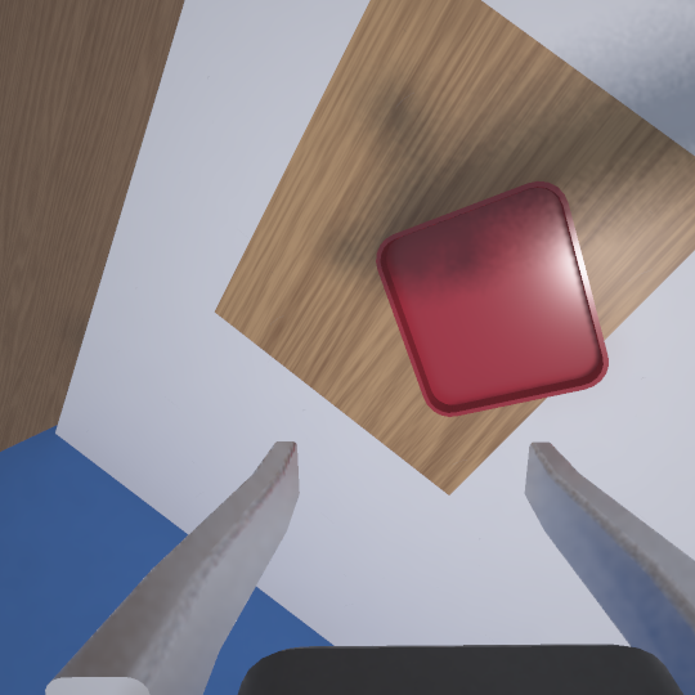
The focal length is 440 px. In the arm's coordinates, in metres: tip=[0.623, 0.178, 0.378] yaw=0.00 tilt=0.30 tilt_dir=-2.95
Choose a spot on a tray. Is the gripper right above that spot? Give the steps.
Tray: at (496, 303)
Spot straight below the gripper: (485, 297)
Offset right in the picture ≈ 0.010 m
Offset up in the picture ≈ -0.004 m
Picture right, in the arm's axes = (cos(yaw), sin(yaw)) = (cos(0.00), sin(0.00)) = (1.000, 0.000)
Picture up, in the arm's axes = (-sin(yaw), cos(yaw)) = (0.000, 1.000)
Move = offset right × picture right + offset up × picture up = 0.010 × (1.000, 0.000) + (-0.004) × (0.000, 1.000) = (0.010, -0.004) m
New position = tip + move = (0.623, 0.178) + (0.010, -0.004) = (0.633, 0.174) m
Distance to move = √(0.010² + (-0.004)²) = 0.011 m
Lined up (within 0.02 m)? 0.011 < 0.02, so yes
